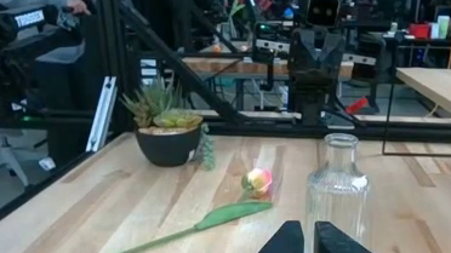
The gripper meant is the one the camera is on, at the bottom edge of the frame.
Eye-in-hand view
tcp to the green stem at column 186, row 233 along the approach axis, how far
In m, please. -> 0.29 m
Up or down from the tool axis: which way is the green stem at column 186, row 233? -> Down
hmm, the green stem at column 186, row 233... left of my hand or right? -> Left
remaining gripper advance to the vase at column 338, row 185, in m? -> 0.22 m
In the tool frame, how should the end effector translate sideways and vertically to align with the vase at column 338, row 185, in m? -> Right by 0.04 m, then down by 0.07 m
